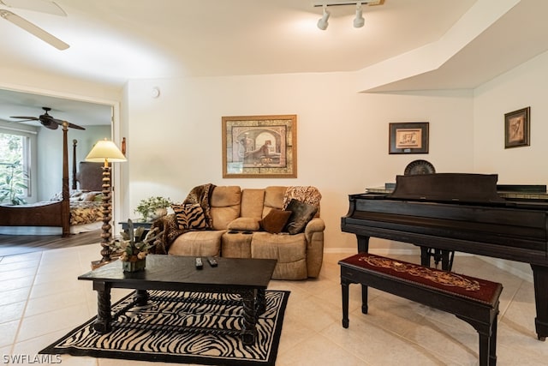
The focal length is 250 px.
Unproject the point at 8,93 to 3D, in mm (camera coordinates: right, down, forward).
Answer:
(-4727, -1604, 4469)

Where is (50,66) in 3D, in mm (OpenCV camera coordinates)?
(-3128, -1633, 3514)

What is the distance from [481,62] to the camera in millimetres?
2762

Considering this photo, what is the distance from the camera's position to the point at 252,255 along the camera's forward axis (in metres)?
2.79

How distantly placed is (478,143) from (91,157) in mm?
4980

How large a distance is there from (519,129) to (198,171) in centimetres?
418

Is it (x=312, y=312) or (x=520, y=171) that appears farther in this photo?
(x=520, y=171)

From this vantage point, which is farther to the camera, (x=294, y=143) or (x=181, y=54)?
(x=294, y=143)

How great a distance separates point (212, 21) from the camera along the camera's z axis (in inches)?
97.0

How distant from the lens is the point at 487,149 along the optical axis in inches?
131

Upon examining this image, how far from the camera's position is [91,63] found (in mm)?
3395

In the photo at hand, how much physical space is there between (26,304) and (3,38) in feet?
9.40

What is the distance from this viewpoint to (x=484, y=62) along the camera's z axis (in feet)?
9.06

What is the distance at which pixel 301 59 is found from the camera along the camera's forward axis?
3.30m

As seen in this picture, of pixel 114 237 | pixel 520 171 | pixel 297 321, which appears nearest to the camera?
pixel 297 321

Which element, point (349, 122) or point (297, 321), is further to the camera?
point (349, 122)

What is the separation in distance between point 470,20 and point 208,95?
10.8 feet

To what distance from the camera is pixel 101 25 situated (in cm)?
252

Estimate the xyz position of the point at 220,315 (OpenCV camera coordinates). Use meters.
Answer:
(-0.43, 1.05, 2.00)

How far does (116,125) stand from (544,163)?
5.91 meters

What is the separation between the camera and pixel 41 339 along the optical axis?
1743mm

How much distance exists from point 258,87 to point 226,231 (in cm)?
222

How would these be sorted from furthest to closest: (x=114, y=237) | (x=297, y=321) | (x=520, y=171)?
1. (x=114, y=237)
2. (x=520, y=171)
3. (x=297, y=321)
